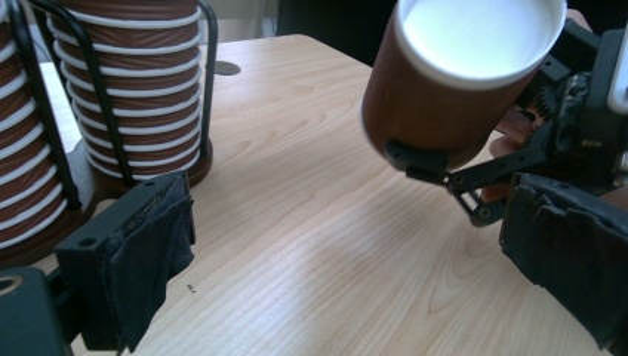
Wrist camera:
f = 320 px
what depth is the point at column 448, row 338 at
20.2 centimetres

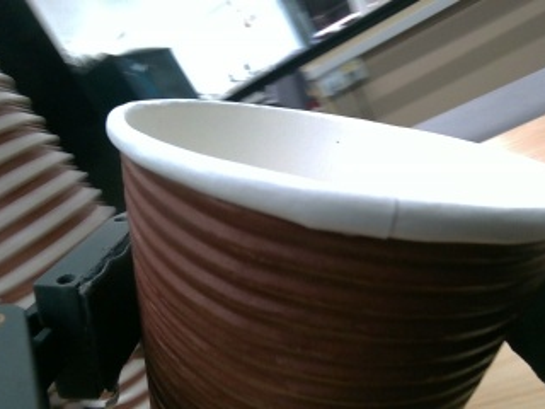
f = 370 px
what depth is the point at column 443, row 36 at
133.7 centimetres

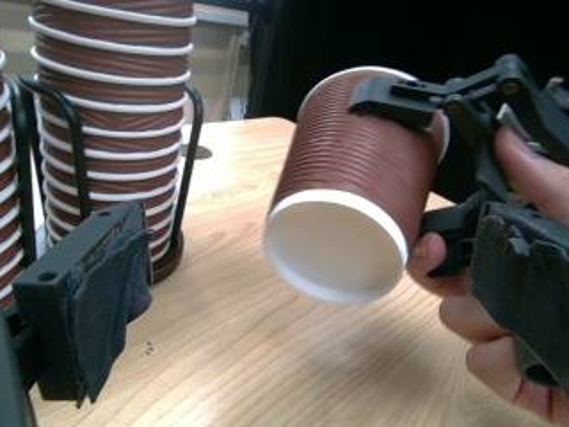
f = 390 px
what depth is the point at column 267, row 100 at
164.8 centimetres

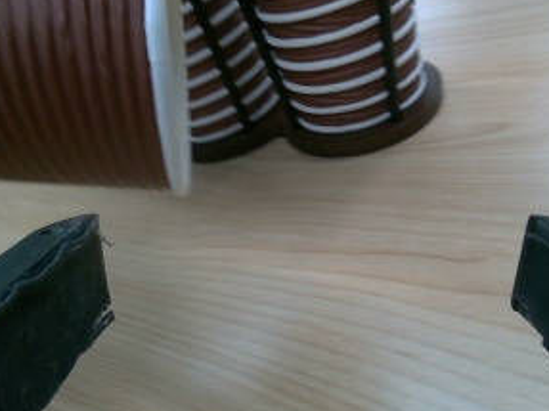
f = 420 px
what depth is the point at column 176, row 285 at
22.2 centimetres

